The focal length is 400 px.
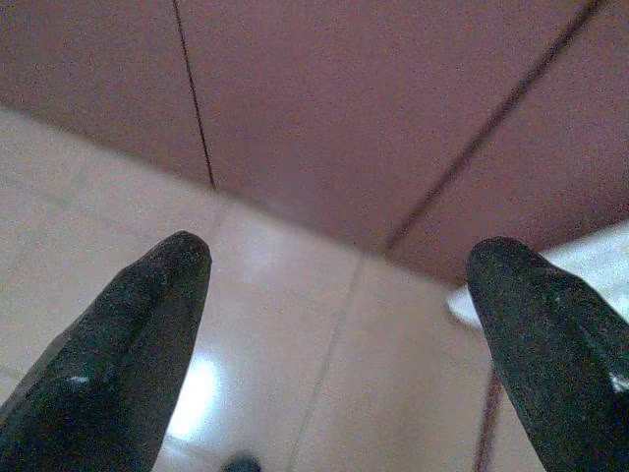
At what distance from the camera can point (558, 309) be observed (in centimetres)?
6.6

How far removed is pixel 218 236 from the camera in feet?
2.693

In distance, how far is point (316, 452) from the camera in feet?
2.250

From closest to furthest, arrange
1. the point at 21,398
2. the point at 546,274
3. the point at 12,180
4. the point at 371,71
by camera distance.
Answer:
the point at 21,398 → the point at 546,274 → the point at 371,71 → the point at 12,180

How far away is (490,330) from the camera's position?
0.089m

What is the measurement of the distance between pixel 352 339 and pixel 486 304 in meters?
0.704

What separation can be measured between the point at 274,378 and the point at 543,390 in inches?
27.95

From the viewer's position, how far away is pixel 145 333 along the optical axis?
2.49 inches

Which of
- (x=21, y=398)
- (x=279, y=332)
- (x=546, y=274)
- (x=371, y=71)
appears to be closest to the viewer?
(x=21, y=398)

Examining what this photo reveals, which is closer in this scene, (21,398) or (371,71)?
(21,398)

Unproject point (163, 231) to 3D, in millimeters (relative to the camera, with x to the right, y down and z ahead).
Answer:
(-314, 0, 815)

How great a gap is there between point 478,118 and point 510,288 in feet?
1.200

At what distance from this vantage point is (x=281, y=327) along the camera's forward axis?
0.763 m

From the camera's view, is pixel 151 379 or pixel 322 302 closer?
pixel 151 379

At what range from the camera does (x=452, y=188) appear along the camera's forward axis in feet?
1.686

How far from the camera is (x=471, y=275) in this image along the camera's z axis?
0.099m

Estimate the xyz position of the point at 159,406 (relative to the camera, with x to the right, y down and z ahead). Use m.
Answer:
(-0.028, 0.031, 0.070)

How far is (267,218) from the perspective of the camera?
84.7cm

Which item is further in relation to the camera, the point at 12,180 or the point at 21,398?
the point at 12,180

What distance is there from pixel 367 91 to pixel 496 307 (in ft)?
1.251

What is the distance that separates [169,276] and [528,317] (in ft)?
0.222

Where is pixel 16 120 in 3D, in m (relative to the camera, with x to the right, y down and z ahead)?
(-0.674, -0.250, 0.886)

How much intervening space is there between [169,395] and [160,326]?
0.016 metres
